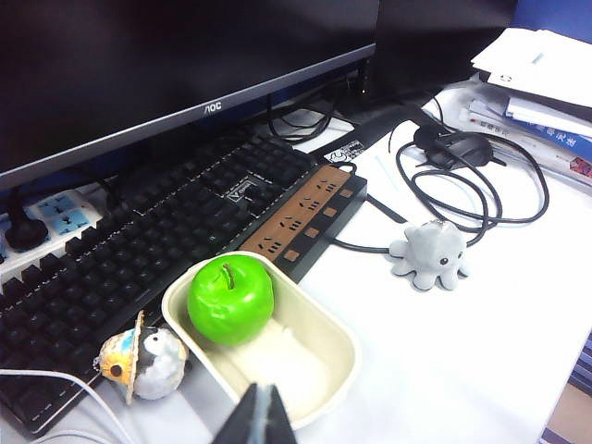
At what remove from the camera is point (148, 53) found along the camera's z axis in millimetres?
398

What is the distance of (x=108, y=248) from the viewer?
1.436 feet

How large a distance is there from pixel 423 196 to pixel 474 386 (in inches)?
10.78

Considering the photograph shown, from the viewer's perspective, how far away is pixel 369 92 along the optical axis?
738 mm

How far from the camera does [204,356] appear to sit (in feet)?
1.13

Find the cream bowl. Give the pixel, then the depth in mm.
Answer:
[342, 365], 368 mm

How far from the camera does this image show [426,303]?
0.46 meters

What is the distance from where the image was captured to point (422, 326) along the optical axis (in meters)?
0.44

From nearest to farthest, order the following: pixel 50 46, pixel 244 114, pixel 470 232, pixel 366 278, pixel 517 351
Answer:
pixel 50 46, pixel 517 351, pixel 366 278, pixel 470 232, pixel 244 114

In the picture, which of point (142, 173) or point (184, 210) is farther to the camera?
point (142, 173)

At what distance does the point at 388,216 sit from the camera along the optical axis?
566mm

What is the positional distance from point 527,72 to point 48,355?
2.394 feet

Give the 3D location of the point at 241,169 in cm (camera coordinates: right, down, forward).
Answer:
(-8.2, -7.0, 55.1)

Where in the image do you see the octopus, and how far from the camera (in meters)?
(430, 254), 0.456 meters

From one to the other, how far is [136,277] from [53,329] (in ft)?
0.27

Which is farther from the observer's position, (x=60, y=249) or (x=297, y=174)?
(x=297, y=174)

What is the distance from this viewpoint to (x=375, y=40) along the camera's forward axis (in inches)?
26.20

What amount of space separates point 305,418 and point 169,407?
128 mm

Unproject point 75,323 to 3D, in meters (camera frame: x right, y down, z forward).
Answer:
(-0.205, 0.090, 0.378)
